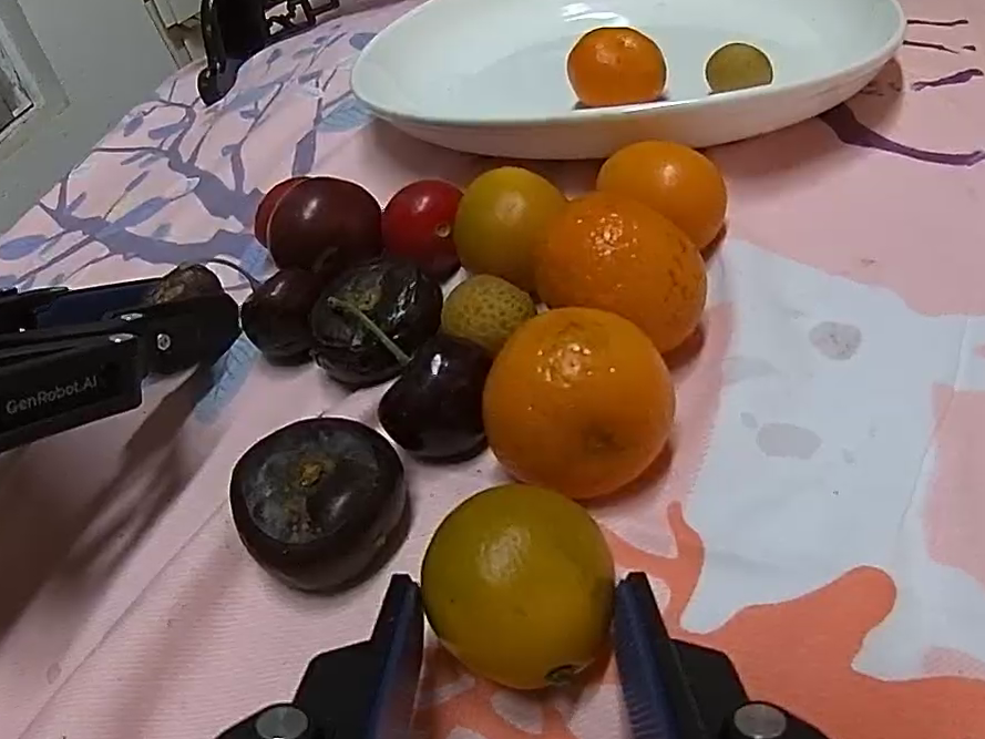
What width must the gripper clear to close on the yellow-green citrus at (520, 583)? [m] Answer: 0.04
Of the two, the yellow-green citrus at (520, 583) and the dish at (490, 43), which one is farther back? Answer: dish
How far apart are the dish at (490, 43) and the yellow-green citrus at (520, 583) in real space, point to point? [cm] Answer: 32
